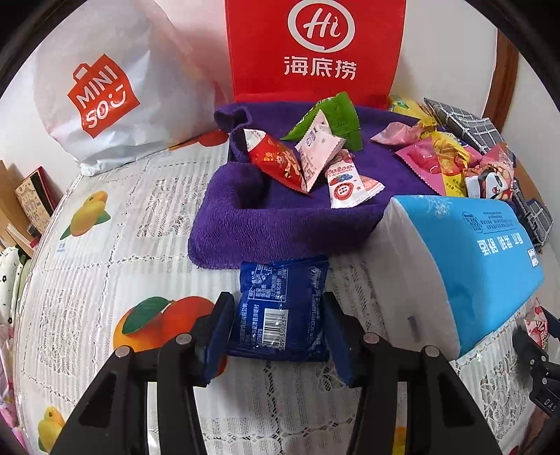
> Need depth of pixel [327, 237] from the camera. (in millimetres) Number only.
124
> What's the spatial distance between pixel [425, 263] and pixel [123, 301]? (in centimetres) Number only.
18.2
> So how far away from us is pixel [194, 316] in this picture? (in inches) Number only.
4.6
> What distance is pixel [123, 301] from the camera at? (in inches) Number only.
4.7
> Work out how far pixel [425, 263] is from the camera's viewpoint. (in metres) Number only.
0.079
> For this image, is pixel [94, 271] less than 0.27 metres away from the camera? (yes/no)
yes
